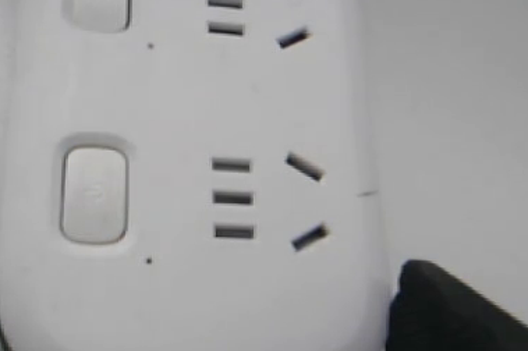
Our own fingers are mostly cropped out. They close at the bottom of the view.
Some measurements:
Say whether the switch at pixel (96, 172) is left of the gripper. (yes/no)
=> Yes
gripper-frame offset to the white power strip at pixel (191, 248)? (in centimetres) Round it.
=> Left 0 cm, then up 2 cm, then back 1 cm
